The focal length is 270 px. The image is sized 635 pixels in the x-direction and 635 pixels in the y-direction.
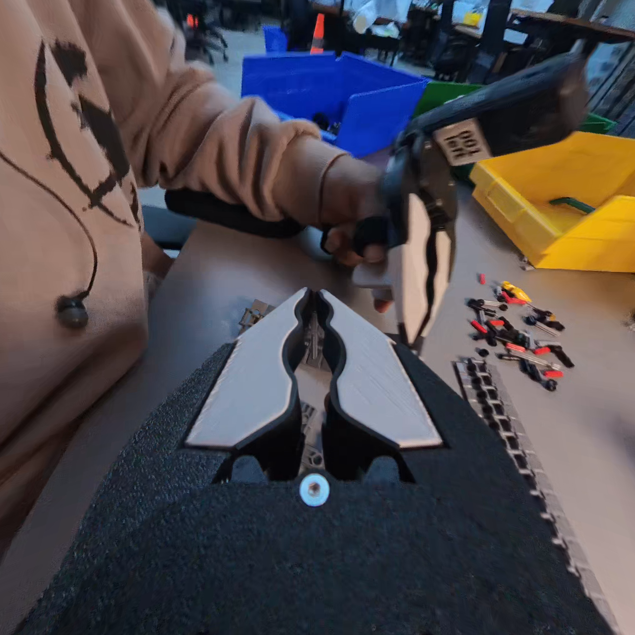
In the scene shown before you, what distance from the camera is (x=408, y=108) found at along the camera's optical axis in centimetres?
50.7

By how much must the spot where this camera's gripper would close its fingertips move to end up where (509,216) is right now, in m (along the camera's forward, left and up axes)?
(0.206, -0.258, 0.121)

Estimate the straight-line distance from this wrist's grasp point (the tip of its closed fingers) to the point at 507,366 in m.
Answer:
0.201

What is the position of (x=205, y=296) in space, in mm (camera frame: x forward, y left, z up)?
(246, 104, 20)

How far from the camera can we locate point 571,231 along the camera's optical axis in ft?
0.948

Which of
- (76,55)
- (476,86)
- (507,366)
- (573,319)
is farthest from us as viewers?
(476,86)

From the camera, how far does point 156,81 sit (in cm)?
23.6

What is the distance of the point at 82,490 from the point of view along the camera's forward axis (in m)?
0.149

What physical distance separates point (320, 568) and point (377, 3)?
3.032 m

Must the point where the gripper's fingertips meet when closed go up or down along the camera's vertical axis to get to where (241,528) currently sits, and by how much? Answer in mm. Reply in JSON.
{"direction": "down", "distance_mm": 51}

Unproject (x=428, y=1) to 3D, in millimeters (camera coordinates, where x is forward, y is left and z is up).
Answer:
(4094, -1705, 4856)

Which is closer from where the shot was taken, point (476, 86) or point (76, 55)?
point (76, 55)

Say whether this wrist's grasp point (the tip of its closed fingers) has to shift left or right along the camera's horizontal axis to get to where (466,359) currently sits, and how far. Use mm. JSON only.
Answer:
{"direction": "right", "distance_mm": 134}

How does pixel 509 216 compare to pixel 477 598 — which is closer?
pixel 477 598

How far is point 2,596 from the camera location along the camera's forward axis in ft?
0.400

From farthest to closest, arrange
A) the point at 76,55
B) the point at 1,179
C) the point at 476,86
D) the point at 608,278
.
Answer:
1. the point at 476,86
2. the point at 608,278
3. the point at 76,55
4. the point at 1,179

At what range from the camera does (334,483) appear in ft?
0.173

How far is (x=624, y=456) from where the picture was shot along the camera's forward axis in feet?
0.657

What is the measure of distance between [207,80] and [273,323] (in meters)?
0.300

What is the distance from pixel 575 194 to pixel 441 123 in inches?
18.25

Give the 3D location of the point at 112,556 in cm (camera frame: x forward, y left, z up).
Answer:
(4.3, 3.3, -3.9)

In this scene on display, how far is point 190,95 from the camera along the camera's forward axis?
0.255 m

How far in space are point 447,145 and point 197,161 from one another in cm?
22.7

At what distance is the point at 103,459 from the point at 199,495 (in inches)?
6.30

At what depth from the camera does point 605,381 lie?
9.56 inches

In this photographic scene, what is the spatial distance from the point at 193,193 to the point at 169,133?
5.9 centimetres

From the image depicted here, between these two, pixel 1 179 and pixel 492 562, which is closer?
pixel 492 562
